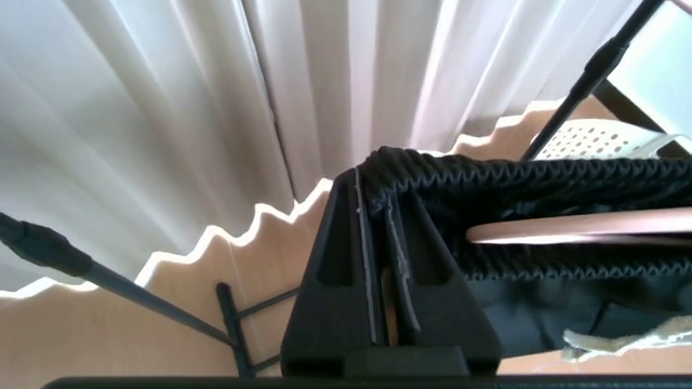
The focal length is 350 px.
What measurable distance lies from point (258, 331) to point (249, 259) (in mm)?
245

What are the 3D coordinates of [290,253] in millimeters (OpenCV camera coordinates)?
(-181, 201, 1214)

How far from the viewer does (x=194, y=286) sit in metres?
1.153

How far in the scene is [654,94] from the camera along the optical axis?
1094 millimetres

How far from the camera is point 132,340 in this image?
1053 millimetres

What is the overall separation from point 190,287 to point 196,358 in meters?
0.226

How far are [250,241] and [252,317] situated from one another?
0.874ft

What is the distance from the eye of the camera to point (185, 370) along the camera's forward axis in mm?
1011

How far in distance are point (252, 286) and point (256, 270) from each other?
0.057 m

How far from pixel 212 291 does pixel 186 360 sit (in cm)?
21.2

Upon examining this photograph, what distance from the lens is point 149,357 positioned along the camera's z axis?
40.44 inches

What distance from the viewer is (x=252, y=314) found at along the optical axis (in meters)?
1.098

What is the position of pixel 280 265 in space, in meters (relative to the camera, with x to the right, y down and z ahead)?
(-0.210, 0.238, 1.189)

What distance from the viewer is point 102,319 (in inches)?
42.94

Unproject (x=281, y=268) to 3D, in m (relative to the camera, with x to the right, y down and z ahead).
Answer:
(-0.206, 0.248, 1.184)

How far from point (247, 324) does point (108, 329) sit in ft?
1.403

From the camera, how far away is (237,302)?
1.124 meters

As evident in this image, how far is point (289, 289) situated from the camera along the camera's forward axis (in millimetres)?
1145
